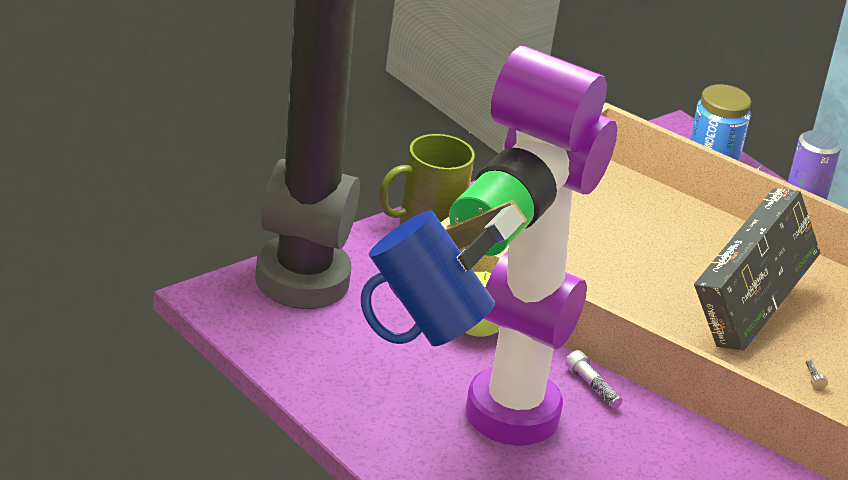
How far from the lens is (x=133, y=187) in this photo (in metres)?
4.46

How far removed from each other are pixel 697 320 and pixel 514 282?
1.327 feet

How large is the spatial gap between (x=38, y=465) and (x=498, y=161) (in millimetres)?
1790

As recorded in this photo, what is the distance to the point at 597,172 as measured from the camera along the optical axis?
2244 mm

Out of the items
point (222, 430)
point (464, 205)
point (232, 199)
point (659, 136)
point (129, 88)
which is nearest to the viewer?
point (464, 205)

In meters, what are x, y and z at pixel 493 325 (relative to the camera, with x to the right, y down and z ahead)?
(0.079, 0.097, 2.567)

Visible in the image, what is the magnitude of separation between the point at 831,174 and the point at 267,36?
2405 mm

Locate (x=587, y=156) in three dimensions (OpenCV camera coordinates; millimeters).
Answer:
(159, -81, 2194)

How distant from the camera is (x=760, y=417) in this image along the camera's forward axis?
8.150 feet

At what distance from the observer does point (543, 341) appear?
237.2 cm

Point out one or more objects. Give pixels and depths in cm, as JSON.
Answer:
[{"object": "mug", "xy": [431, 177], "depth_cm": 269.1}, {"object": "bolt", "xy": [592, 378], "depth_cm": 253.1}]

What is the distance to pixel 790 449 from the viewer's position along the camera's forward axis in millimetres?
2479

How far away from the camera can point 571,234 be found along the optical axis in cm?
279.5

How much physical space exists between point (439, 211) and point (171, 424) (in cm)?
129.2

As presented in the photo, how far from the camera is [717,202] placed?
2884mm

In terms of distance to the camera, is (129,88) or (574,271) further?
(129,88)

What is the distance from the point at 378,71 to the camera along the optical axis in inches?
195.26

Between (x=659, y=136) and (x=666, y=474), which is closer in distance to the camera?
(x=666, y=474)
